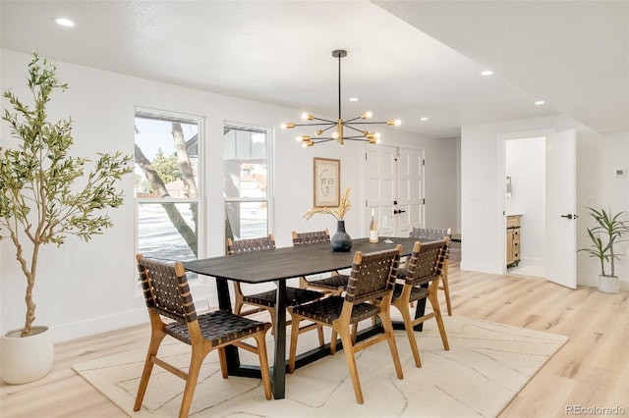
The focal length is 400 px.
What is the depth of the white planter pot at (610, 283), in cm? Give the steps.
Edges: (597, 284), (619, 284)
Real span ≈ 28.1 cm
Apparent span = 619 - 597 = 22 px
Depth = focal length · real span / apparent span = 400 · 28.1 / 22 = 510.9 cm
